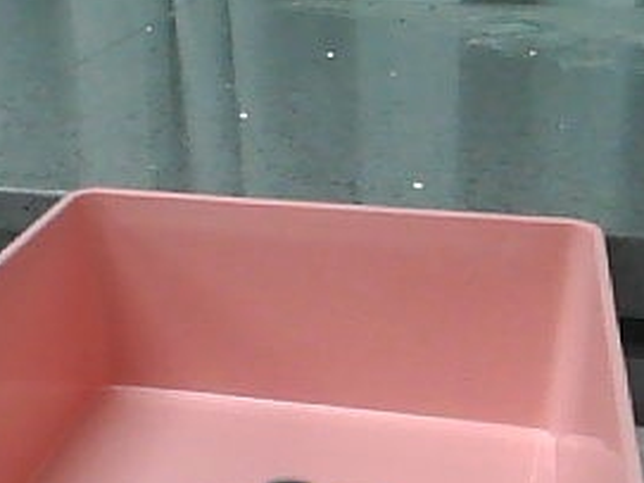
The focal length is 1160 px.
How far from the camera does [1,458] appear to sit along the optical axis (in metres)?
0.452

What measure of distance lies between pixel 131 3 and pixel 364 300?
66.2cm

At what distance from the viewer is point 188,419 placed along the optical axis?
0.528m

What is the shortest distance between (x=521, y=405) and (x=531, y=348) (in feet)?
0.093

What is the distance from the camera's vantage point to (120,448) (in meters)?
0.505

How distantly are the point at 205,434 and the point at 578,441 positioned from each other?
0.173 m

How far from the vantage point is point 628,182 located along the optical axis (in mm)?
580

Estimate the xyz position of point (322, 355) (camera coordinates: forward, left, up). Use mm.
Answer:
(533, 0, -52)

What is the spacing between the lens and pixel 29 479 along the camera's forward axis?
0.476 meters

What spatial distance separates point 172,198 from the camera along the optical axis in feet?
1.699

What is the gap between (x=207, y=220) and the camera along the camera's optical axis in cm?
51.9

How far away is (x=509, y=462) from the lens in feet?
1.637

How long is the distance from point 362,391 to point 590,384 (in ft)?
0.473

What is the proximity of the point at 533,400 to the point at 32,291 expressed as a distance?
8.84 inches

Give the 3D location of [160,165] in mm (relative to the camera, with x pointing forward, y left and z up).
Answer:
(610, 85, 40)

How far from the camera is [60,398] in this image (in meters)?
0.508

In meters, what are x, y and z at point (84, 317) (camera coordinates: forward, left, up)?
(0.530, 0.109, -0.035)
